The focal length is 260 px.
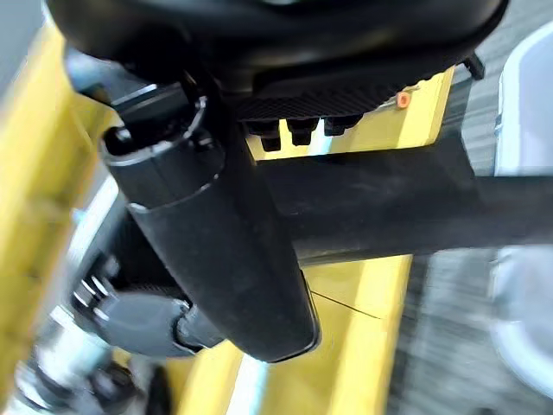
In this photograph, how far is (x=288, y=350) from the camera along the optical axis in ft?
0.358

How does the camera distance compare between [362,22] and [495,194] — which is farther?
[495,194]

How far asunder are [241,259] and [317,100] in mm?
48

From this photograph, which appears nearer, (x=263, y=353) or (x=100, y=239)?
(x=263, y=353)

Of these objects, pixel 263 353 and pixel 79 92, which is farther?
pixel 263 353

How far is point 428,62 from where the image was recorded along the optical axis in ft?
0.171

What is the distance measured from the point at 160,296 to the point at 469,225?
7.84 inches

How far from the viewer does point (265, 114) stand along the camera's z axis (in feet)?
0.236

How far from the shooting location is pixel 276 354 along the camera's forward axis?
0.109 metres

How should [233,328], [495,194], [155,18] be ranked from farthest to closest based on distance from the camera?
[495,194] → [233,328] → [155,18]

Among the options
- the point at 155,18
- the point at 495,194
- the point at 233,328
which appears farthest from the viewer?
the point at 495,194

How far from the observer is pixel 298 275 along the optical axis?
97 mm

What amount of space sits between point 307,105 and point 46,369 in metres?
0.271

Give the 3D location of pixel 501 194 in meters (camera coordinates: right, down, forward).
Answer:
(0.133, -0.012, 0.154)

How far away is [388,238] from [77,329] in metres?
0.232

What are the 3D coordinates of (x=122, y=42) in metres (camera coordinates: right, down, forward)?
(-0.027, -0.031, 0.047)

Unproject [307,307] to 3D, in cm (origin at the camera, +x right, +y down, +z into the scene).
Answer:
(1.3, 3.8, 10.8)

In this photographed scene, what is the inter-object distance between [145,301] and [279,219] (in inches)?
5.61

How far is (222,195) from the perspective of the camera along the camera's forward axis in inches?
2.56

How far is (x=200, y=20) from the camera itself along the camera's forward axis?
4.5 centimetres

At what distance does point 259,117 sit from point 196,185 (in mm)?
28

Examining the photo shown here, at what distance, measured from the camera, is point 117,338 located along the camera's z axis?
0.187 metres

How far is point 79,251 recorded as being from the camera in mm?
172
